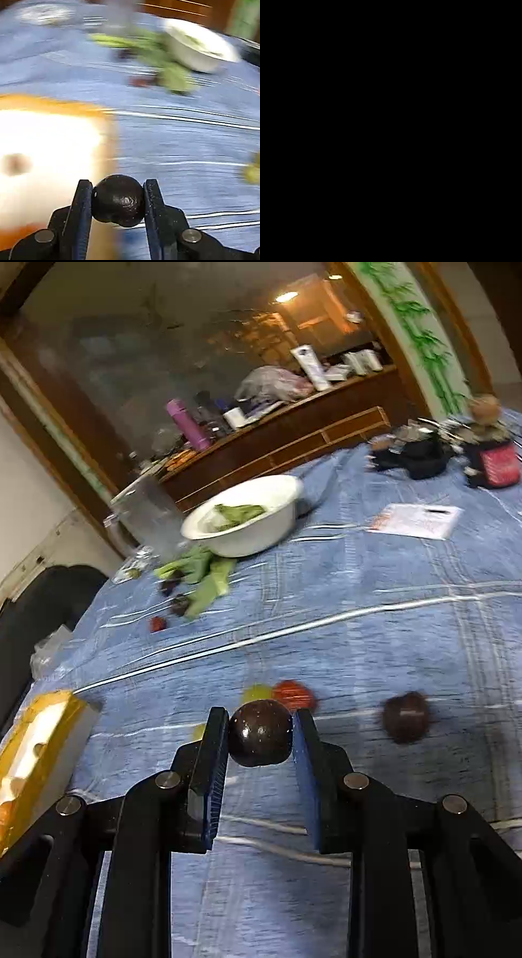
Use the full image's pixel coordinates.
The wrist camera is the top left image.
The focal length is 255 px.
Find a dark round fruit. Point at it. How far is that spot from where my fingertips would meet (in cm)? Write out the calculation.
Where the fingertips would meet: at (117, 186), depth ≈ 13.1 cm
Dark round fruit: at (119, 201), depth ≈ 11.0 cm
Ahead = object depth - fingertip depth = 11.0 - 13.1 = -2.1 cm
Right of the fingertips ≈ 0.1 cm
Down from the fingertips ≈ 0.1 cm
Distance = √(ahead² + right² + down²) = √((-2.1)² + 0.1² + 0.1²) = 2.1 cm
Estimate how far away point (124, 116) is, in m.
0.330
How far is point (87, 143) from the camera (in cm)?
28.6
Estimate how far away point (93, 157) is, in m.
0.273
